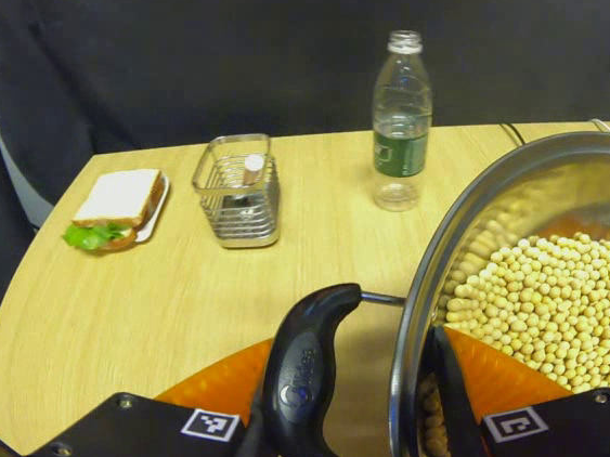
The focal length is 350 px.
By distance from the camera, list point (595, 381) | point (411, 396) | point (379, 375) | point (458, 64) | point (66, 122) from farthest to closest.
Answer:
point (66, 122), point (458, 64), point (379, 375), point (595, 381), point (411, 396)

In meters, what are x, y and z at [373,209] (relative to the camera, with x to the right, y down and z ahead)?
(0.082, -0.025, 0.410)

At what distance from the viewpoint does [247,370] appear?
111mm

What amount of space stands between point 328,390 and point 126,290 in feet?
1.11

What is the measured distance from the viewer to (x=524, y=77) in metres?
0.47

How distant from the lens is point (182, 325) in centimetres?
32.8

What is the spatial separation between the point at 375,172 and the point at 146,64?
463 mm

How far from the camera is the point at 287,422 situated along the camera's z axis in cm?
8.6

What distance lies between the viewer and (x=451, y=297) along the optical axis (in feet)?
0.53

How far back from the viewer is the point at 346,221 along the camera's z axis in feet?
1.31

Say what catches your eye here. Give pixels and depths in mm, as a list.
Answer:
- beans [585,330]: 135 mm
- pot [596,255]: 160 mm
- black handle [303,374]: 102 mm
- bottle [401,119]: 309 mm

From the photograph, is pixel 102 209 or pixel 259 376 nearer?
pixel 259 376

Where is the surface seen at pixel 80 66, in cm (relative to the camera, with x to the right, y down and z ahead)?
(-45.7, -32.2, 50.2)

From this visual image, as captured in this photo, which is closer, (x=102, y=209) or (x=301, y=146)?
(x=102, y=209)

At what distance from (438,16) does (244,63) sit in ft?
1.07

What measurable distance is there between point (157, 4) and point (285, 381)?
59.4 centimetres

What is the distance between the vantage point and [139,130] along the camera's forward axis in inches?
24.66

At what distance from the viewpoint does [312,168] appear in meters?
0.49
